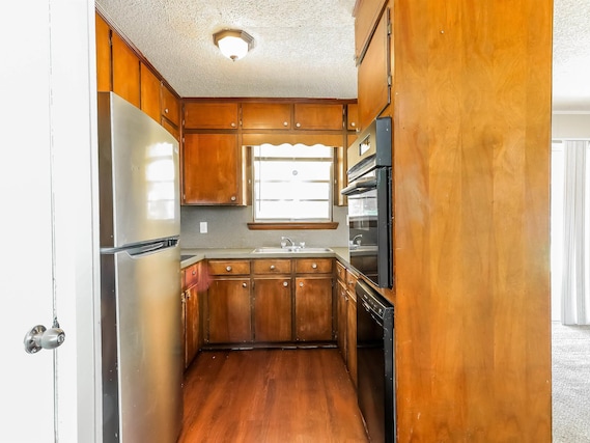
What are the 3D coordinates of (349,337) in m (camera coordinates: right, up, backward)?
(0.40, -0.84, -2.49)

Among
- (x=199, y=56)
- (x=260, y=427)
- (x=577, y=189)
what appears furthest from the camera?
(x=577, y=189)

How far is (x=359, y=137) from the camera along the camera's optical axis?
167 centimetres

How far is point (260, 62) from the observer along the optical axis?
2.73 metres

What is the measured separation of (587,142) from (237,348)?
4371 millimetres

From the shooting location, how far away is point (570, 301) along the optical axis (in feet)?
12.5

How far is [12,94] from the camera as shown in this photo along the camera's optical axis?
0.77m

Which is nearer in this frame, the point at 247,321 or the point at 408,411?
the point at 408,411

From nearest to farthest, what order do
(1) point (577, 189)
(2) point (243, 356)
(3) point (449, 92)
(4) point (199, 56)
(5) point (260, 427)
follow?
1. (3) point (449, 92)
2. (5) point (260, 427)
3. (4) point (199, 56)
4. (2) point (243, 356)
5. (1) point (577, 189)

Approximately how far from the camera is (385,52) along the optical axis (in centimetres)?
140

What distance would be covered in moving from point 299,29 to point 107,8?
1121 millimetres

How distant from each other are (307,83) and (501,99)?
2130mm

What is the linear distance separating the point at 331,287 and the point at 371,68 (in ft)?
6.88

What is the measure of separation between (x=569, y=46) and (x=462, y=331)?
2.35 meters

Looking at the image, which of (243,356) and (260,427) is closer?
(260,427)

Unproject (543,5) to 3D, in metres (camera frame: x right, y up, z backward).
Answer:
(0.94, 0.82, -1.29)

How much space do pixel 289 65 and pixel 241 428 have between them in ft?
8.46

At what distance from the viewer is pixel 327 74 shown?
2.94 meters

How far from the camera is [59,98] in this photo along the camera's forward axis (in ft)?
3.10

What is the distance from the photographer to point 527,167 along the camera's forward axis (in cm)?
131

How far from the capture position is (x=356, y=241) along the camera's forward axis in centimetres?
184

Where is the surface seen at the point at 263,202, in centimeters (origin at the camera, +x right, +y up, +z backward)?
(-35, 21, -389)
